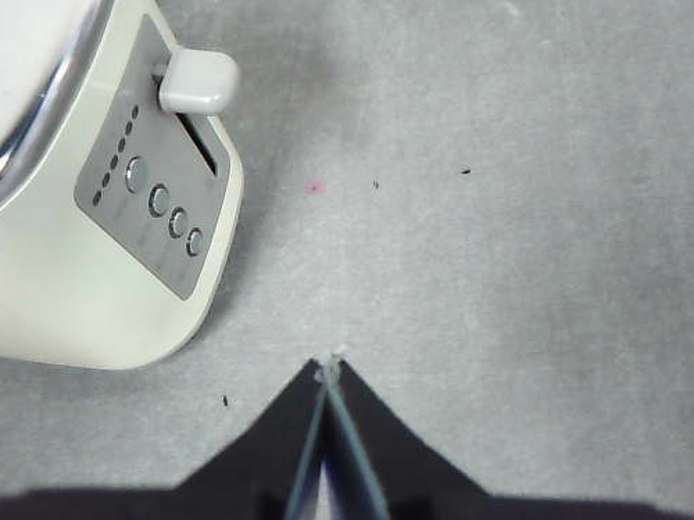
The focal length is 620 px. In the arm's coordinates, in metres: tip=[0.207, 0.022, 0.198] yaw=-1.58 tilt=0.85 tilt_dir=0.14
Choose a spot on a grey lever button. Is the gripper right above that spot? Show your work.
Grey lever button: pixel (199, 82)
Where the gripper would land: (397, 480)
Gap right in the image ≈ -0.063 m
Gap up in the image ≈ 0.132 m
Image right, in the arm's axes = (cos(yaw), sin(yaw)) = (cos(-1.58), sin(-1.58)) = (-0.009, -1.000)
Image up, in the arm's axes = (-sin(yaw), cos(yaw)) = (1.000, -0.009)
Move = gap right × image right + gap up × image up = -0.063 × (-0.009, -1.000) + 0.132 × (1.000, -0.009) = (0.133, 0.062) m
Goal = tip + move = (0.207, 0.022) + (0.133, 0.062) = (0.340, 0.084) m
Distance to move = √(0.133² + 0.062²) = 0.147 m
Lined up (within 0.02 m)? 0.147 ≥ 0.02, so no
